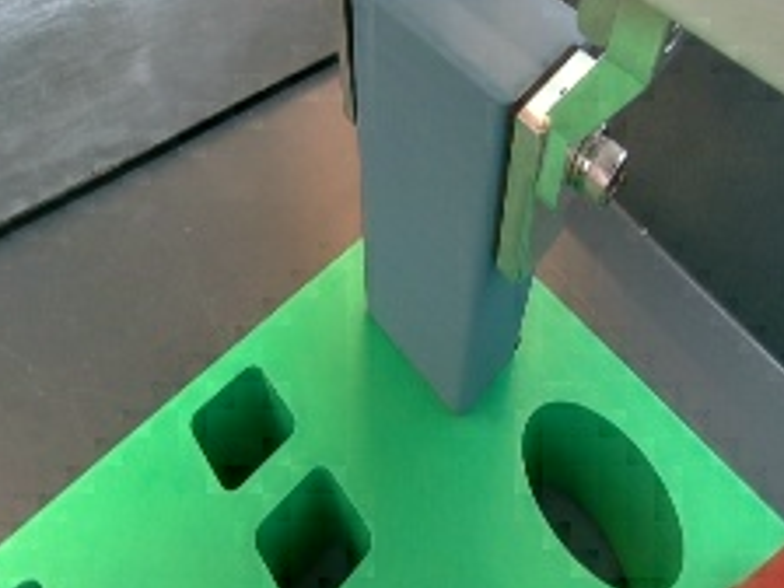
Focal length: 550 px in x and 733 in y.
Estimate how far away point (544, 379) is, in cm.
19.3
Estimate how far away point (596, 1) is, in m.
0.10
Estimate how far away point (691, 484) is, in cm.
17.6
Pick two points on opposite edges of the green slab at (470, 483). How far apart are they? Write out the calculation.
Real span ~ 21.1 cm
Opposite edges: (78, 483), (740, 483)
Span in the image = 740 - 78 = 662 px
